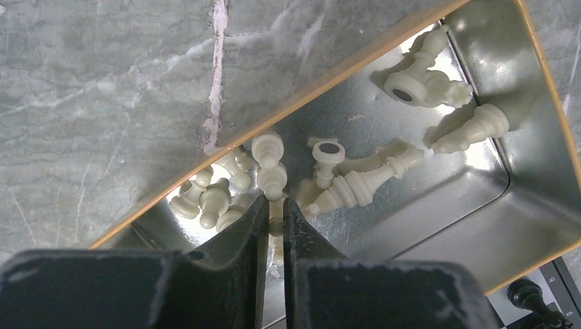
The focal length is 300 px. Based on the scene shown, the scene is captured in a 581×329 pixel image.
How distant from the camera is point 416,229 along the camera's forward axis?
17.3cm

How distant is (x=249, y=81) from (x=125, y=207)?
0.323ft

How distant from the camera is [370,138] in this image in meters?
0.153

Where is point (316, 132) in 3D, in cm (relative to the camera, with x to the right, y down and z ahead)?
(1.3, -1.7, 15.1)

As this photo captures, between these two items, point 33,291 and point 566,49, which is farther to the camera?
point 566,49

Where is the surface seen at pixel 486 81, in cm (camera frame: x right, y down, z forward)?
(9.1, -3.9, 13.5)

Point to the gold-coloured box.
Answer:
(307, 103)

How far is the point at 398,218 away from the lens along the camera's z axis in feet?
0.558

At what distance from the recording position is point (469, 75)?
0.141m

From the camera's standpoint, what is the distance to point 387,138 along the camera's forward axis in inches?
6.06

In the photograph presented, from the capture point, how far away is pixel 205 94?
146 mm

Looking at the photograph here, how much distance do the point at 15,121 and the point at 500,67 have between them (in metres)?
0.226

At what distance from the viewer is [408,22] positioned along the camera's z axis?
135 mm

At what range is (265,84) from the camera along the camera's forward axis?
0.477 ft

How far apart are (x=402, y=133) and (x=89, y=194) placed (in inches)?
6.74

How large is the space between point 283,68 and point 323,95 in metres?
0.024

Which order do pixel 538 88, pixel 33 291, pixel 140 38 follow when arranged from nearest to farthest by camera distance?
1. pixel 33 291
2. pixel 538 88
3. pixel 140 38

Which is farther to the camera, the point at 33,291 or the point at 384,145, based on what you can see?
the point at 384,145
